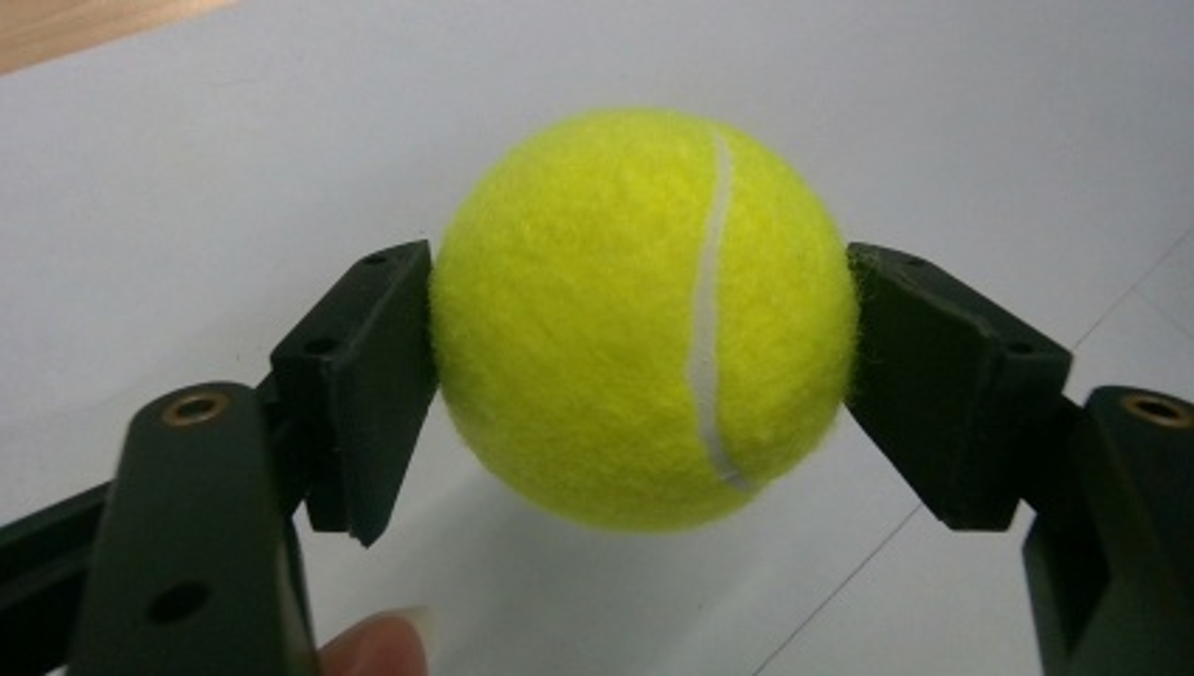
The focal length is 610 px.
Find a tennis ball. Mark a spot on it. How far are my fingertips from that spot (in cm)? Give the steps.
Where the fingertips would meet: at (623, 311), depth: about 10.8 cm
Tennis ball: at (643, 308), depth: about 8.5 cm
Ahead = object depth - fingertip depth = 8.5 - 10.8 = -2.3 cm
Right of the fingertips: about 0.2 cm
Down from the fingertips: about 0.1 cm
Total distance = sqrt(ahead^2 + right^2 + down^2) = sqrt((-2.3)^2 + 0.2^2 + 0.1^2) = 2.3 cm
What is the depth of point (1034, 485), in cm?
8.0
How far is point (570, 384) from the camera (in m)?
0.088
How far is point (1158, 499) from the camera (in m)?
0.059
